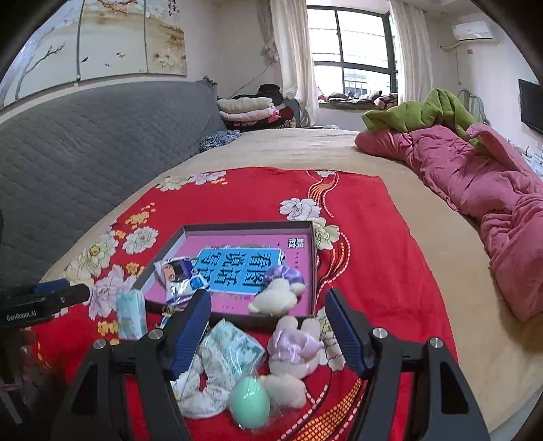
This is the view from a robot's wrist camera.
From this vantage point, how far off is point 431,231 (m)? No need to be exact. 0.4 m
does the plush bunny at 294,349 sit further than 0.3 m away from the lens
Yes or no? no
I need to know which of point 220,71 and point 329,80 is farther from the camera. point 329,80
Can you tell how far point 325,84 is from the camera (m)? No need to be exact. 2.6 m
how far behind point 330,152, depth-wise, is point 274,118 (m)? No need to be exact. 0.7 m
what is distance of point 203,229 to the camera
Measure in m. No need to be exact. 0.5 m
